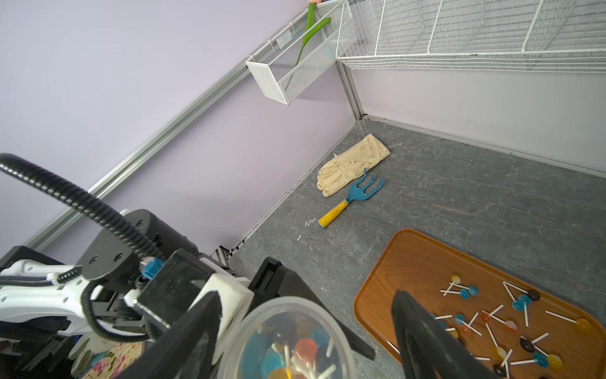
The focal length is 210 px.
[INFO] pixel (x=206, y=232) depth estimate (mm): 695
[INFO] farther of pixel (x=194, y=318) and the brown rectangular tray at (x=400, y=262): brown rectangular tray at (x=400, y=262)
[INFO] pixel (x=82, y=187) camera depth (mm): 501
[INFO] pixel (x=58, y=333) camera range (mm): 328
[INFO] camera range to pixel (x=451, y=169) (mm): 536
[INFO] pixel (x=75, y=296) or pixel (x=336, y=156) farther away: pixel (x=336, y=156)
[INFO] Euclidean pixel (x=58, y=333)–the brown rectangular tray at (x=400, y=262) (mm): 604
[INFO] point-to-point distance pixel (x=82, y=187)–pixel (x=75, y=296) (mm): 375
